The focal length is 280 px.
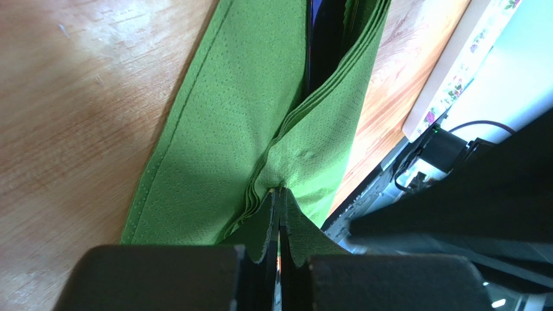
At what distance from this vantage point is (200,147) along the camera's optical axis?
89 millimetres

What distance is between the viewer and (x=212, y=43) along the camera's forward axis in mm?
71

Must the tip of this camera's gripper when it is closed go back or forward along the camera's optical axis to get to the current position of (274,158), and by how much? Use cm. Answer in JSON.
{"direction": "back", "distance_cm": 2.7}

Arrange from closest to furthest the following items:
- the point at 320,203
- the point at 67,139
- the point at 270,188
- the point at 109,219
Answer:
the point at 67,139 → the point at 109,219 → the point at 270,188 → the point at 320,203

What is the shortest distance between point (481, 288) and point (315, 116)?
97 mm

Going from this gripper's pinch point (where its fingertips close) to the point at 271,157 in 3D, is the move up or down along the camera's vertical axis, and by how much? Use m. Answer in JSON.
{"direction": "up", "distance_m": 0.019}

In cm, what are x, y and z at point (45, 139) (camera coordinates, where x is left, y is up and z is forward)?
(4.7, 0.4, 5.5)

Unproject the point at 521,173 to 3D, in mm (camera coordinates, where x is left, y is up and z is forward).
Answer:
(-73, -5, 84)

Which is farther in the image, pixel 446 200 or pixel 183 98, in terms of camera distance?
pixel 446 200

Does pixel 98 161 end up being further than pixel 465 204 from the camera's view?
No

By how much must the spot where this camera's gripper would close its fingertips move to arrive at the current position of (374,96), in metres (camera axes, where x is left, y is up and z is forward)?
(-0.065, 0.061, 0.042)

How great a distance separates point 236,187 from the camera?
116 millimetres

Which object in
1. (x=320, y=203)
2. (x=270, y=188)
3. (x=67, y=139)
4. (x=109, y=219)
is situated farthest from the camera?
(x=320, y=203)

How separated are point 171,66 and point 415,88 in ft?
0.855

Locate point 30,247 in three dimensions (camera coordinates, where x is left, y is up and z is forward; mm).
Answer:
(60, -21, 66)

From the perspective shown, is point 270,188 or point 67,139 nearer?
point 67,139

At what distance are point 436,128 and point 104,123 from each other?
1.656ft

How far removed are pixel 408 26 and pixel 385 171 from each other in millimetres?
273

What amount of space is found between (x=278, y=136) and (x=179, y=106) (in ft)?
0.161

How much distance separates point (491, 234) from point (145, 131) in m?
0.105

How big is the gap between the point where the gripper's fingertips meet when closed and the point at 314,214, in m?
0.046

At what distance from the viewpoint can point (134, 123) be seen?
0.223ft

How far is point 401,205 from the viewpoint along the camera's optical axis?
4.39 inches

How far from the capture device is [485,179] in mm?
91

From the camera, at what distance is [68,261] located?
0.252ft

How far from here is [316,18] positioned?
9.4cm

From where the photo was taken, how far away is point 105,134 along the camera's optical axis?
6.4cm
